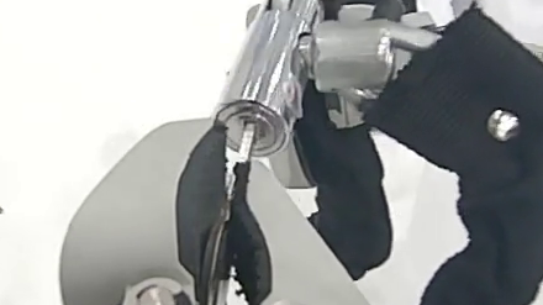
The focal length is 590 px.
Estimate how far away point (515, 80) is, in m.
0.142
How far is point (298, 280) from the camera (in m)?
0.101
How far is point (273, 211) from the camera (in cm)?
11.7
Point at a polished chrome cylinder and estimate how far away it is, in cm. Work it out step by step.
Location: (262, 95)
Endpoints: (240, 56), (305, 79)
Apparent span = sqrt((305 - 240)**2 + (79 - 56)**2) = 69 px
True span ~ 1.7 cm
Distance = focal length * true span / apparent span = 590 * 1.7 / 69 = 14.5 cm
